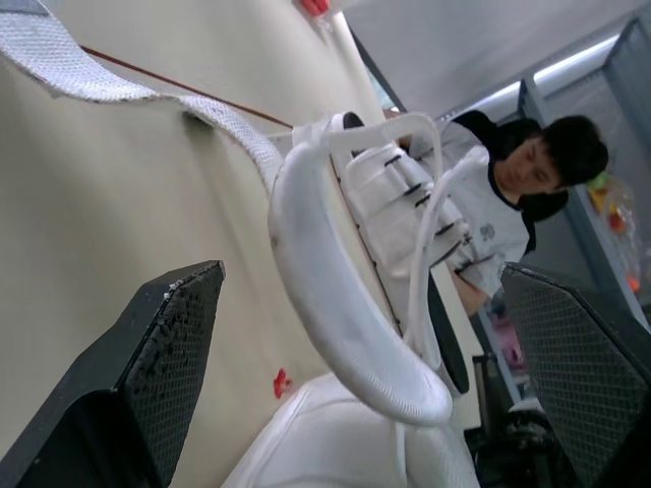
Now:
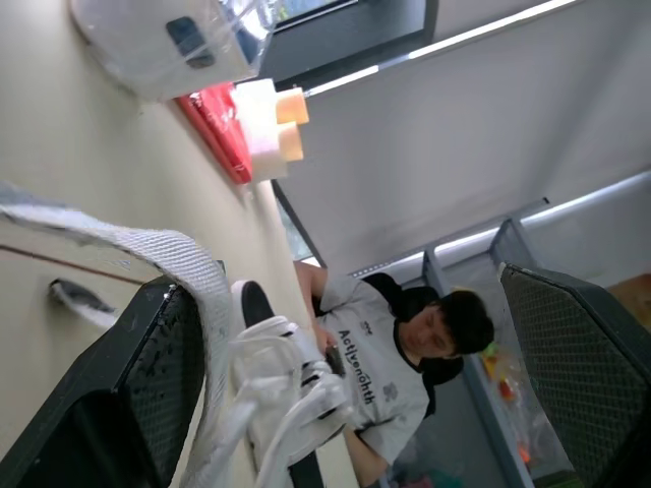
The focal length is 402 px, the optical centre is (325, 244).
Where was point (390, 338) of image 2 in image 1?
[484, 179]
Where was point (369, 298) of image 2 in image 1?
[460, 140]
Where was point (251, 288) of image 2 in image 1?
[352, 117]
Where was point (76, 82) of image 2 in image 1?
out of view
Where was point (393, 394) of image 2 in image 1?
[490, 234]
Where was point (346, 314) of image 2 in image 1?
[436, 160]
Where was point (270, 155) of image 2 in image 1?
out of view
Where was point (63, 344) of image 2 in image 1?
[203, 160]
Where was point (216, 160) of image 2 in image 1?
out of view
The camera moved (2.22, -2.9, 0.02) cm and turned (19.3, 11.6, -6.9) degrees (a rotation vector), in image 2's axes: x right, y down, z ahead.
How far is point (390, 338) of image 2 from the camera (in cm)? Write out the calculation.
Same point in image 1: (484, 179)
Lens distortion: small
With the camera's turn undone = (484, 179) rotated by (-19.3, -11.6, 6.9) degrees = (395, 330)
Disparity in y = 330 - 338 = -8 px, too small to triangulate
Depth by eye ≈ 124.5 cm
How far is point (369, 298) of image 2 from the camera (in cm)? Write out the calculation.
Same point in image 1: (460, 140)
Lens distortion: small
With the camera's turn undone = (460, 140) rotated by (-19.3, -11.6, 6.9) degrees = (374, 290)
Disparity in y = 290 - 298 = -8 px, too small to triangulate
Depth by eye ≈ 129.5 cm
